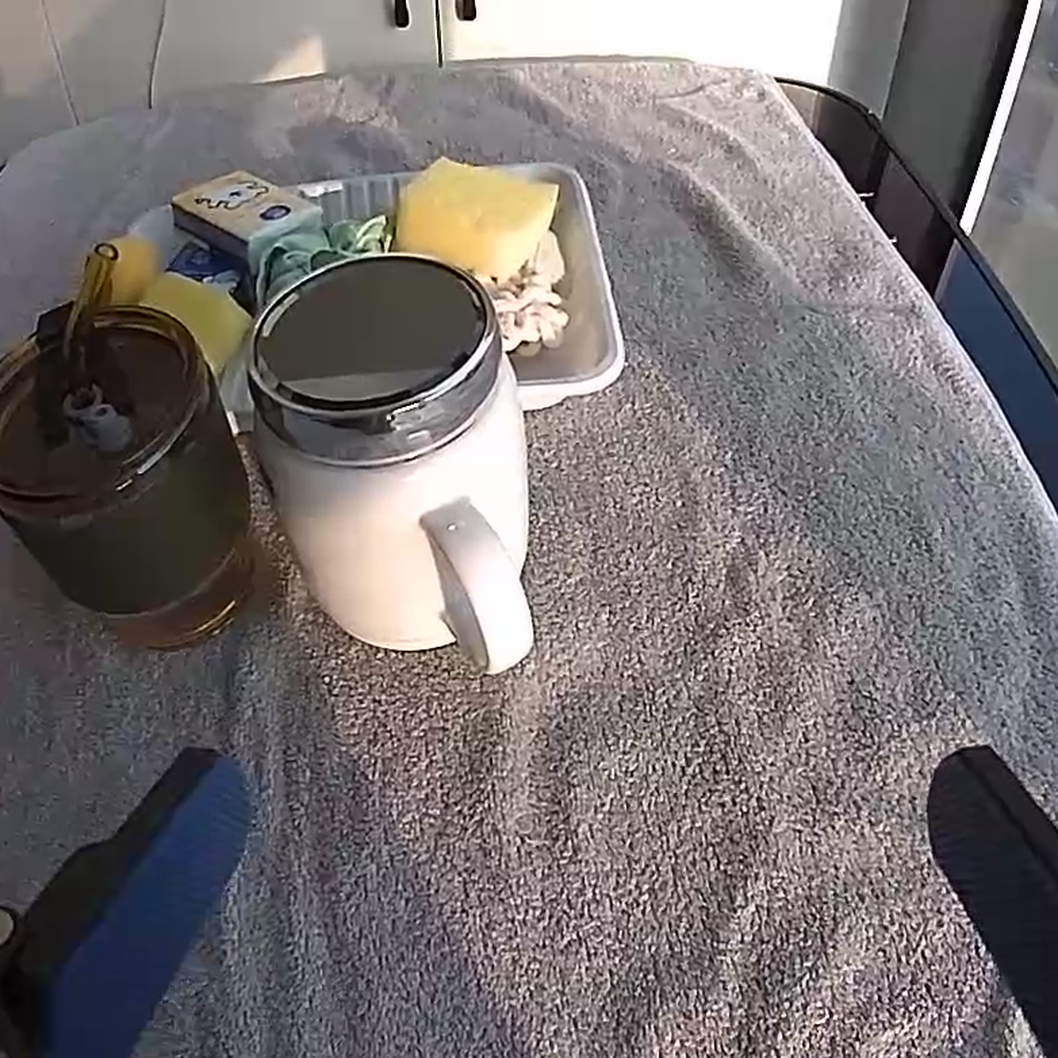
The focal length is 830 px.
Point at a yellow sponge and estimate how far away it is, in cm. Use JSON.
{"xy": [478, 211], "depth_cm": 37.1}
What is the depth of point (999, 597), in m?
0.32
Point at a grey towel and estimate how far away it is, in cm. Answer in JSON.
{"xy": [719, 662], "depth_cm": 29.7}
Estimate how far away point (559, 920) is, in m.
0.24
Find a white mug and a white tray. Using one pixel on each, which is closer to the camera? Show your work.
White mug: at (401, 486), depth ≈ 23.0 cm
White tray: at (590, 364), depth ≈ 35.7 cm
Compare the depths: 23.0 < 35.7
Answer: white mug
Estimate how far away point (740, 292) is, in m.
0.43
